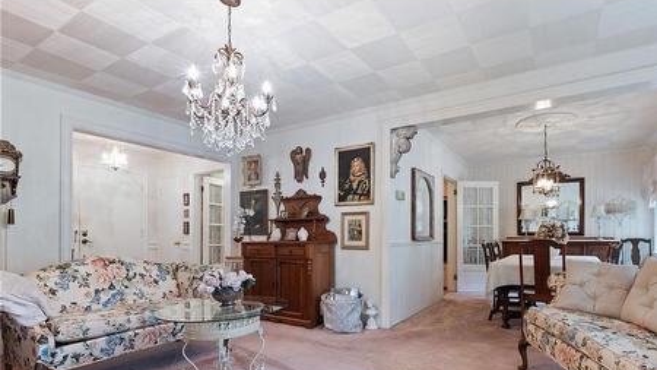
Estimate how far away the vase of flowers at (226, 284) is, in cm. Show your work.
Edges: (198, 283), (254, 283)
Physical size ≈ 37.8 cm
Size in the image = 254 - 198 = 56 px
Focal length ≈ 360 px
Depth = focal length * physical size / size in the image = 360 * 37.8 / 56 = 243.0 cm
